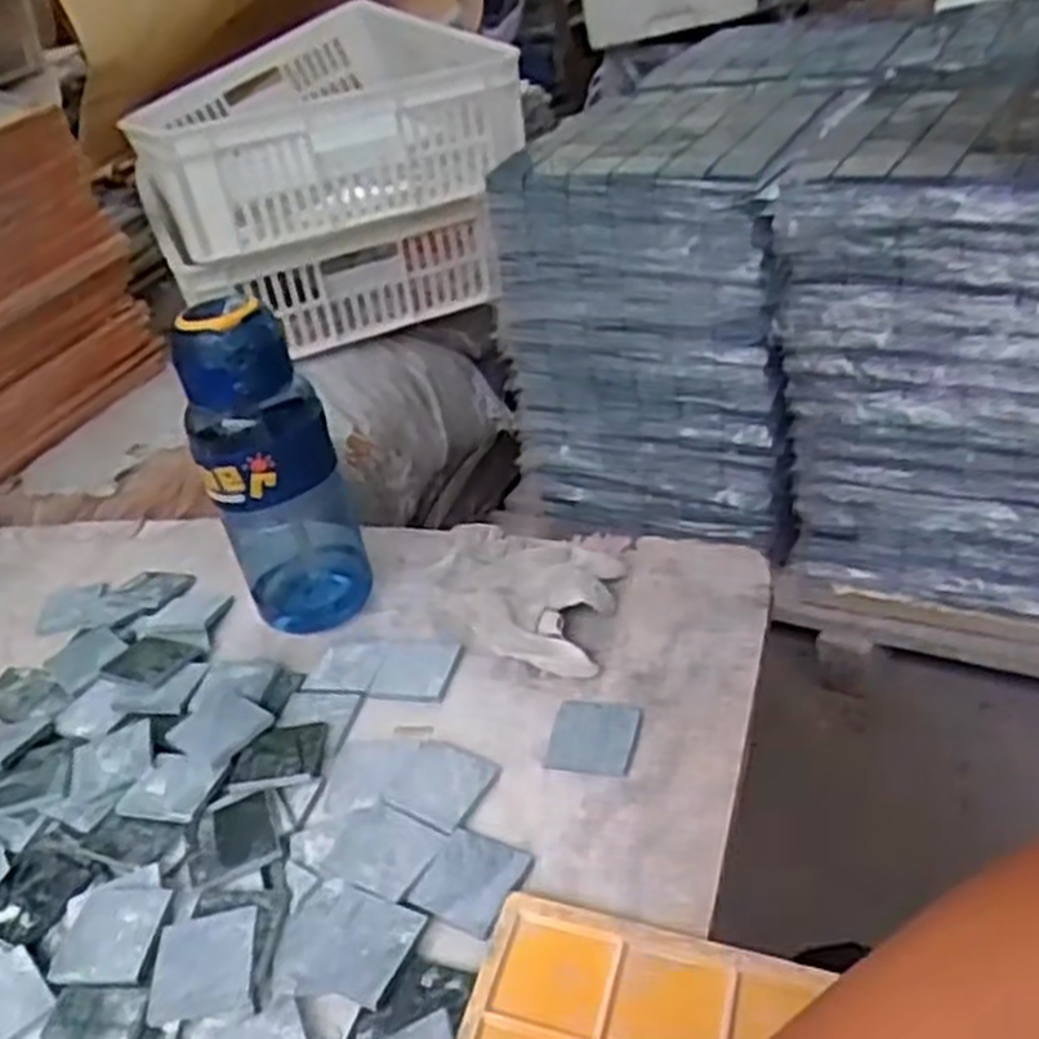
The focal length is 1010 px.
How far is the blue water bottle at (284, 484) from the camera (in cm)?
66.6
